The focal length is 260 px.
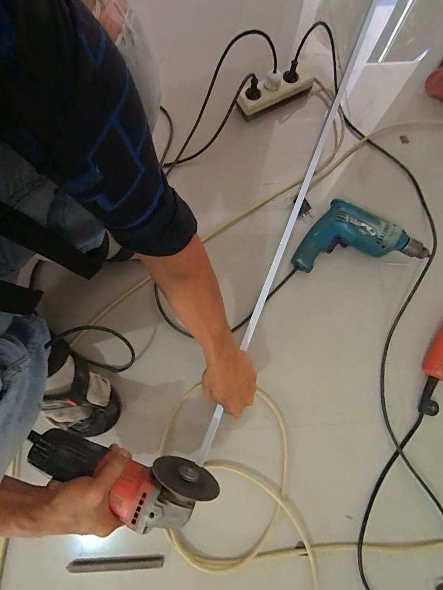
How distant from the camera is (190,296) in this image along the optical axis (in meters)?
0.320

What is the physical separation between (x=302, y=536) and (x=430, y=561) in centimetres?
22.2

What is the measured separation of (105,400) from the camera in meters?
0.472

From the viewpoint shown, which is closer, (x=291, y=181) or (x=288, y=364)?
(x=288, y=364)

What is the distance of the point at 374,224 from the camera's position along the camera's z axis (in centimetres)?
51.6

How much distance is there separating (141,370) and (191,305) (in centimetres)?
25.6

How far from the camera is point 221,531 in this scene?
453mm

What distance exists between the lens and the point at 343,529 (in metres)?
0.458

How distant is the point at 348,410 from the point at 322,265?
288 millimetres

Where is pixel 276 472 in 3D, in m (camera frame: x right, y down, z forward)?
(0.101, 0.324, 0.475)

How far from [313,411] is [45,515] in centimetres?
42.9

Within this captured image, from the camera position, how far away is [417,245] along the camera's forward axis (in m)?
0.525

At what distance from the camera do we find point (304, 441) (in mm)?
485

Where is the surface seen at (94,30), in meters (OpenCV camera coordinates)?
(-0.079, -0.164, 0.161)

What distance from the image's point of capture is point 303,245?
0.532 metres

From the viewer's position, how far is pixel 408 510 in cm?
46.5

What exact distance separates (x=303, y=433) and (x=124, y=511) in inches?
12.48

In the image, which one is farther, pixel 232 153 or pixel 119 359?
pixel 232 153

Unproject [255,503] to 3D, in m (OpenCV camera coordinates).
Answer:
(0.059, 0.369, 0.460)

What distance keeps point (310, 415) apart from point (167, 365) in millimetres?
290

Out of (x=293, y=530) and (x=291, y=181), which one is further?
(x=291, y=181)
